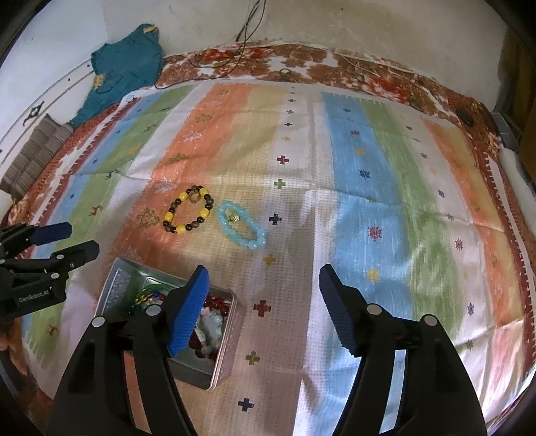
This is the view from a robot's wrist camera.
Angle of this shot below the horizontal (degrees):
58 degrees
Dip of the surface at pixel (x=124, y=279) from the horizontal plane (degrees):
87 degrees
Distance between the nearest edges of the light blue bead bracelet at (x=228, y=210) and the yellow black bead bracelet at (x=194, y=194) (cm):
1.2 centimeters
